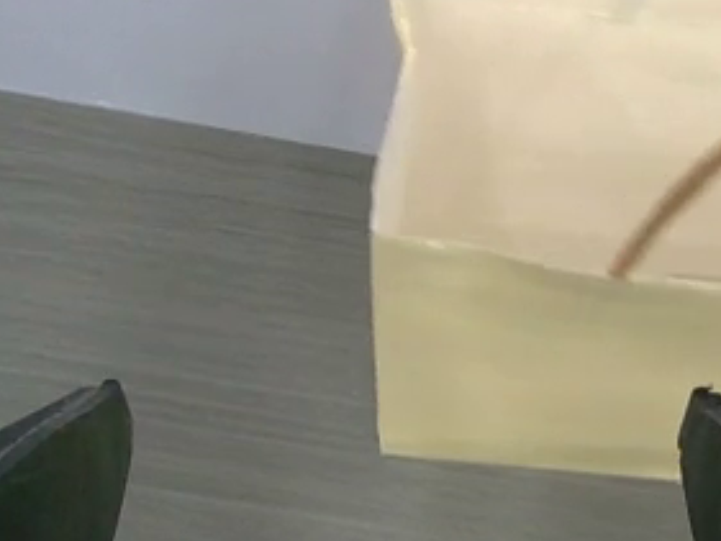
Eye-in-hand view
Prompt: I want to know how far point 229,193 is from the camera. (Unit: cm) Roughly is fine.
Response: Approximately 56 cm.

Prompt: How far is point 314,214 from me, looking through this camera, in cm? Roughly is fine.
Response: Point 314,214 sits about 56 cm away.

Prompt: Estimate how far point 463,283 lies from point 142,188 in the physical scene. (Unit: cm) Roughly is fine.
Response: The distance is about 34 cm.

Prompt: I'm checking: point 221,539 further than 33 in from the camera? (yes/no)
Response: no

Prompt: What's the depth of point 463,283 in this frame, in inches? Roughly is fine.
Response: That's 10 in.

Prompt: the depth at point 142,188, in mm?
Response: 564 mm or so.

